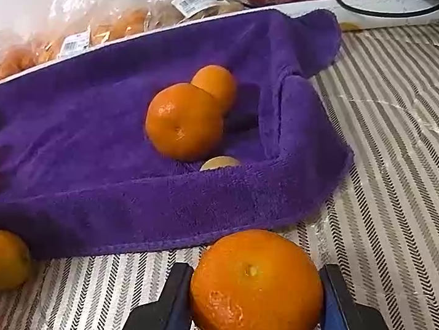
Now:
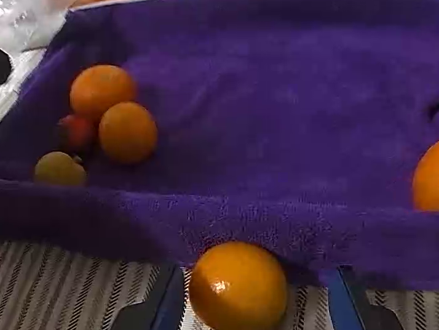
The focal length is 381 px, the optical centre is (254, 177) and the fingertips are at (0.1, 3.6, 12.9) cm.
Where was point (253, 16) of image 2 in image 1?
[82, 76]
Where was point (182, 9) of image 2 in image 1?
[35, 81]
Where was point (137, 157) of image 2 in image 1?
out of view
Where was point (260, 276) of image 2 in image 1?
[8, 247]
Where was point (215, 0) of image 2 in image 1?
[54, 69]
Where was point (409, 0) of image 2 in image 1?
[190, 31]
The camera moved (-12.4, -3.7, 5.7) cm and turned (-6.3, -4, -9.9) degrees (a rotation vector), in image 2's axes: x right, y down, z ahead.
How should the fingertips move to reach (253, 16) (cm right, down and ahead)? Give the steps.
In image 1: (82, 76)
Lens distortion: too large to triangulate
Depth ≈ 27.2 cm
Right of the camera ≈ -0.1 cm
Down from the camera ≈ -12.2 cm
Offset = (right, down, depth) − fingertips = (-0.1, -12.2, 27.2) − (0.1, 3.6, 12.9) = (-0.2, -15.8, 14.3) cm
Would closing now pinch that exact spot? no
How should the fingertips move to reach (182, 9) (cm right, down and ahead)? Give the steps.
In image 1: (35, 81)
Lens distortion: too large to triangulate
Depth ≈ 27.9 cm
Right of the camera ≈ -5.8 cm
Down from the camera ≈ -13.4 cm
Offset = (right, down, depth) − fingertips = (-5.8, -13.4, 27.9) − (0.1, 3.6, 12.9) = (-5.9, -17.0, 15.0) cm
Would closing now pinch that exact spot? no
